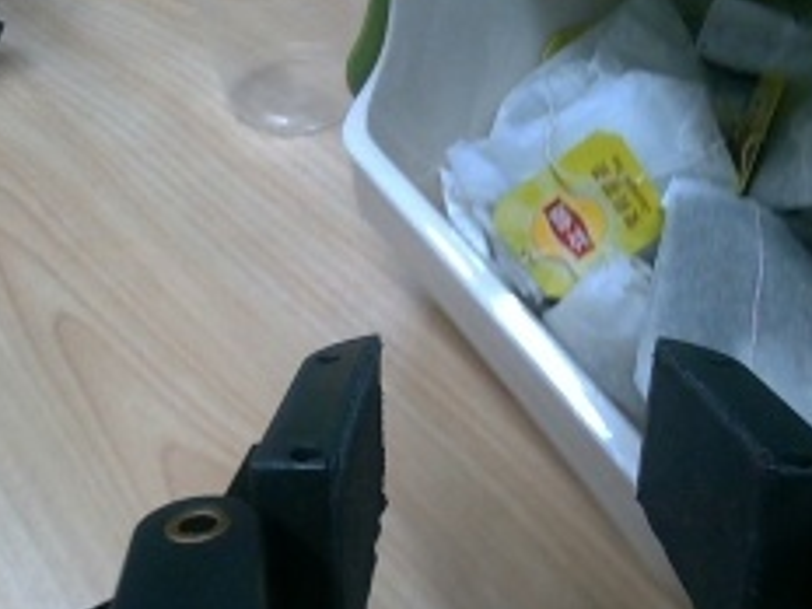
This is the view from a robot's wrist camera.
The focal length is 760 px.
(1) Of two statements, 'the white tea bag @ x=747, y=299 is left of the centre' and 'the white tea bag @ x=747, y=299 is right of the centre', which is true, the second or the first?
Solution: The second.
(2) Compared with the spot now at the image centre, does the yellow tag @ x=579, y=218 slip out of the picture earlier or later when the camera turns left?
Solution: Earlier.
